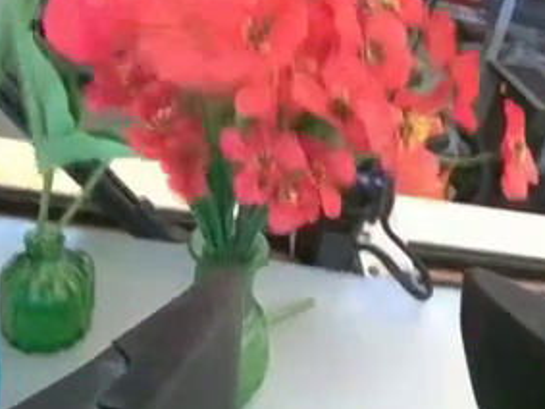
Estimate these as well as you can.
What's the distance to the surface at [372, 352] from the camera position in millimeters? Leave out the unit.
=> 495
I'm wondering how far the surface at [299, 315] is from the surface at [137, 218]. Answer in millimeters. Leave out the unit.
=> 154
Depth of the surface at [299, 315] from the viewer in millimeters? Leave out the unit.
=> 517
